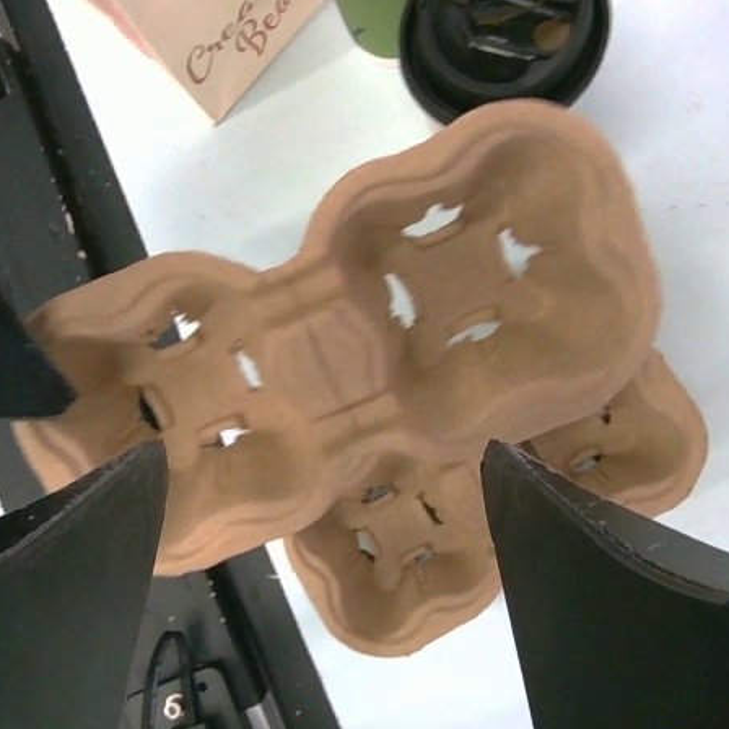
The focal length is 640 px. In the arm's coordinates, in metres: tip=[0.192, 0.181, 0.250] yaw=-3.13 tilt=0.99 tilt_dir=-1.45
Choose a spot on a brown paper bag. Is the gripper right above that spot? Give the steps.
Brown paper bag: pixel (215, 36)
Spot straight below the gripper: (358, 438)
Error right in the picture ~ -0.094 m
Error up in the picture ~ 0.223 m
Picture right, in the arm's axes = (cos(yaw), sin(yaw)) = (cos(-3.13), sin(-3.13)) = (-1.000, -0.012)
Picture up, in the arm's axes = (-sin(yaw), cos(yaw)) = (0.012, -1.000)
Move = error right * picture right + error up * picture up = -0.094 * (-1.000, -0.012) + 0.223 * (0.012, -1.000) = (0.097, -0.222) m
Goal = tip + move = (0.192, 0.181) + (0.097, -0.222) = (0.289, -0.041) m
Length of the move = sqrt(0.097**2 + (-0.222)**2) = 0.242 m
Lined up (within 0.02 m)? 0.242 >= 0.02, so no
